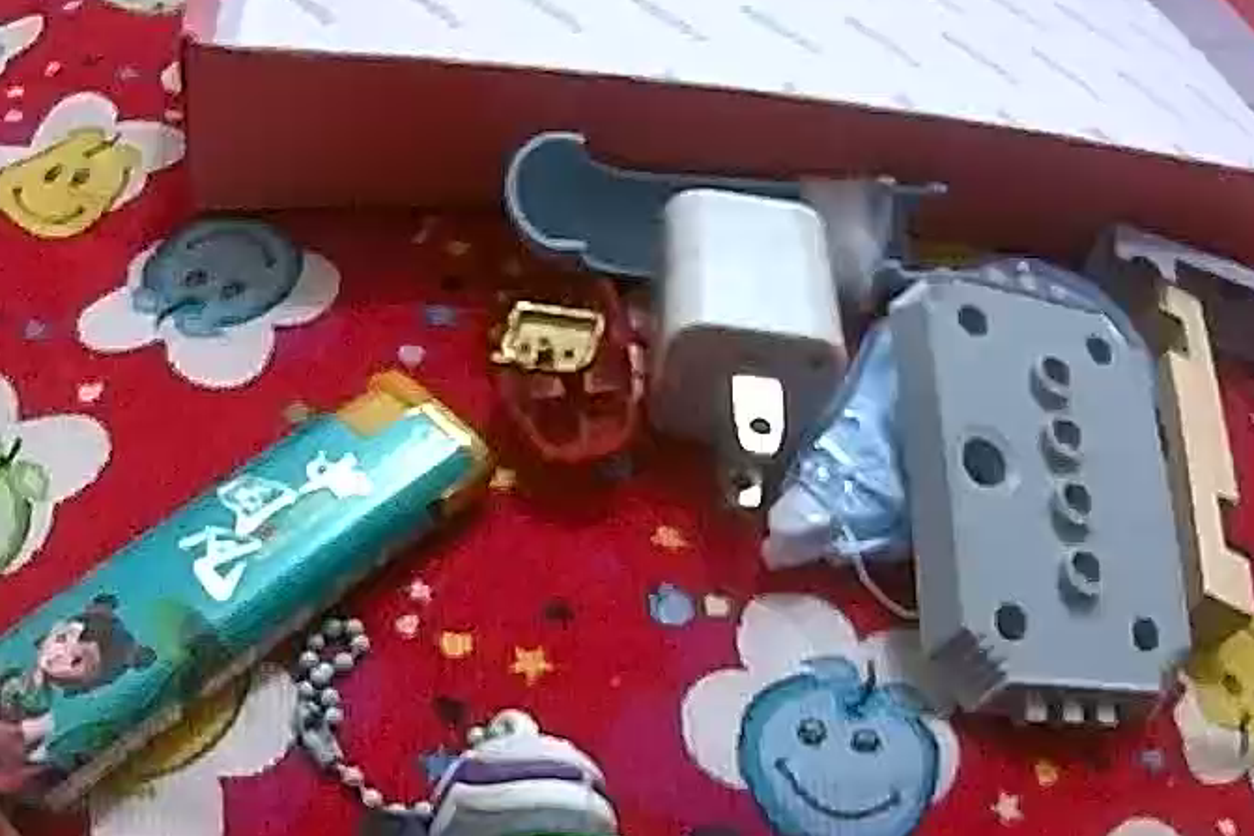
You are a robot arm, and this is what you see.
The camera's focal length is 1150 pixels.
1. Trimming the image upward from its lower edge, which of the white charger plug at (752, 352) or the teal lighter is the first to be trimmed off?
the teal lighter
2. If a gripper meant to grasp the rightmost of the teal lighter or the white charger plug in the image slipped onto the other one, which did it end up grasping?
the teal lighter
3. If the white charger plug stays put and the teal lighter is nudged so they separate, which way is the teal lighter nudged, right or left, as the camera sees it?
left
